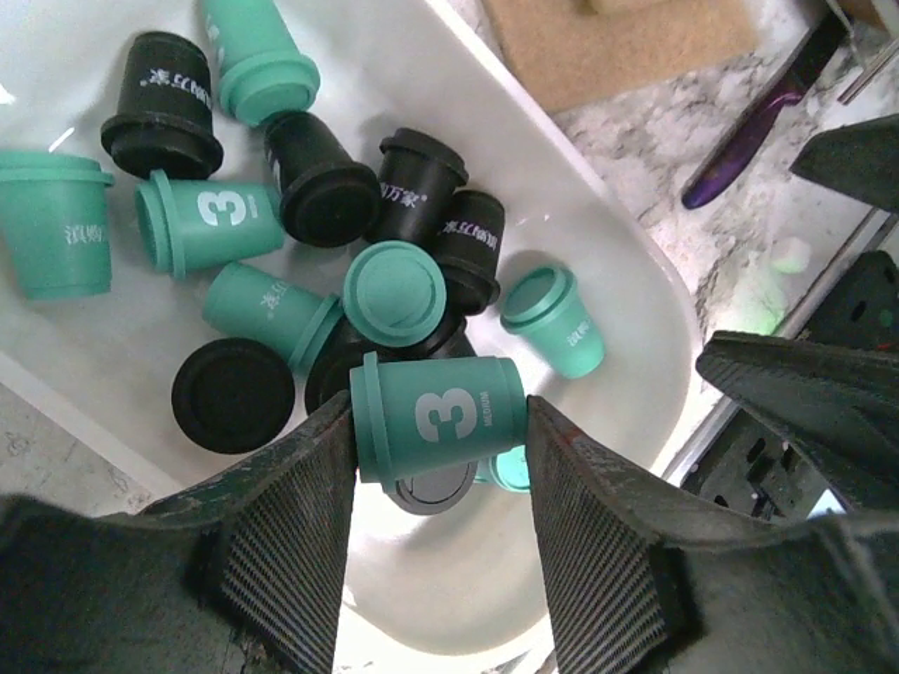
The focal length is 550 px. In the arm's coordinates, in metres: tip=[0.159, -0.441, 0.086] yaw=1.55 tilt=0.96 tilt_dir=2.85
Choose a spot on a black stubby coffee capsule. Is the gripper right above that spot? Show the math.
Black stubby coffee capsule: at (160, 129)
Spot straight below the gripper: (425, 405)
Gap right in the image ≈ -0.072 m
Gap up in the image ≈ 0.084 m
Image right, in the arm's axes = (cos(yaw), sin(yaw)) = (cos(1.55), sin(1.55)) = (0.021, 1.000)
Image up, in the arm's axes = (-sin(yaw), cos(yaw)) = (-1.000, 0.021)
Move = gap right × image right + gap up × image up = -0.072 × (0.021, 1.000) + 0.084 × (-1.000, 0.021) = (-0.086, -0.070) m
Goal = tip + move = (0.159, -0.441) + (-0.086, -0.070) = (0.073, -0.511) m
Distance to move = √((-0.086)² + (-0.070)²) = 0.111 m
Lined up (within 0.02 m)? 0.111 ≥ 0.02, so no
